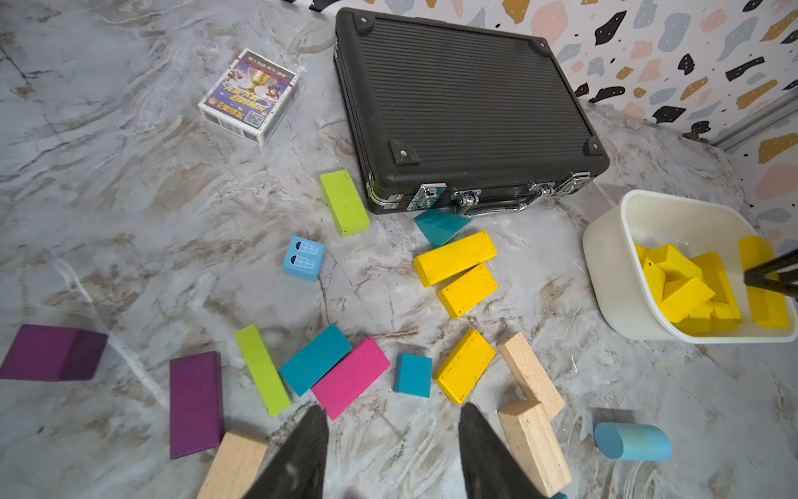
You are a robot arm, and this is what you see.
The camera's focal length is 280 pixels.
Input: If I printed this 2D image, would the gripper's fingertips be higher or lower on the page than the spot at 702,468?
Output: The gripper's fingertips are higher in the 2D image.
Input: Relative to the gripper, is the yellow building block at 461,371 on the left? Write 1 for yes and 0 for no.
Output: 0
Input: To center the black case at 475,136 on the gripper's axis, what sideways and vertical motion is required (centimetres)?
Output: In the gripper's own frame, pointing the fingers straight at the black case at 475,136 calls for a shift of 8.3 cm right and 6.4 cm up.
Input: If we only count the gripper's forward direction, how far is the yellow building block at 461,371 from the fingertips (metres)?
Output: Counting only the direction the gripper points, the yellow building block at 461,371 is ahead of the jaw tips by 0.117 m.
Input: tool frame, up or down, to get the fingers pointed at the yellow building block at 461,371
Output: To aim directly at the yellow building block at 461,371, the end effector must shift, in its own frame, down.
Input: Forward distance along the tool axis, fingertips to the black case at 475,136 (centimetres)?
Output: In the pointing direction, the distance still to close between the jaws and the black case at 475,136 is 24.4 cm.
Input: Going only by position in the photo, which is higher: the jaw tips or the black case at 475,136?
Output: The black case at 475,136 is higher in the photo.
